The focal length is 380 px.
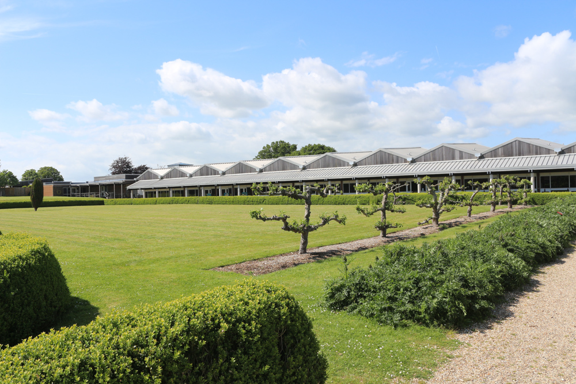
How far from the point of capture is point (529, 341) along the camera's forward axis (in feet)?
19.7

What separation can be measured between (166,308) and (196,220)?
25133mm

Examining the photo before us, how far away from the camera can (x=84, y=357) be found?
2943 millimetres

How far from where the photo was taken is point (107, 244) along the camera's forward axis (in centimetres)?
1677

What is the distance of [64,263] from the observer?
12602 millimetres

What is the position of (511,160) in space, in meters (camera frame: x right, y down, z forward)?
(25.82, -3.66, 43.56)

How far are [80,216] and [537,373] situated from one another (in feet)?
117

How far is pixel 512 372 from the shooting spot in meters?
5.07

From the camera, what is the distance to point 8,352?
3.04m

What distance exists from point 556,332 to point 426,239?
9548 mm

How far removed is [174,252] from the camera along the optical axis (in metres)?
14.6

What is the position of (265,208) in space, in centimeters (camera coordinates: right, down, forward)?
(-250, 182, 4253)

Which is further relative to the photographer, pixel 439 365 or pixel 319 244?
pixel 319 244

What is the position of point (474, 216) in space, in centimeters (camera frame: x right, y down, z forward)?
(1160, 151, 2344)

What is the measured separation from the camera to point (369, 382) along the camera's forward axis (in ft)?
15.9

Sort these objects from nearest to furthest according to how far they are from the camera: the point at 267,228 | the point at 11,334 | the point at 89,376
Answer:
the point at 89,376, the point at 11,334, the point at 267,228

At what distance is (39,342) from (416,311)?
577cm

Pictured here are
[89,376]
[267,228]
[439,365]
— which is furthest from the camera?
[267,228]

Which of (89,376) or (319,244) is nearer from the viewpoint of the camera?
(89,376)

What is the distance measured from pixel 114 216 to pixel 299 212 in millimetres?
16063

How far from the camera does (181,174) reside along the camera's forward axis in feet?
240

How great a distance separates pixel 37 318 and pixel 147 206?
146ft

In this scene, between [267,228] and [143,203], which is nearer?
[267,228]
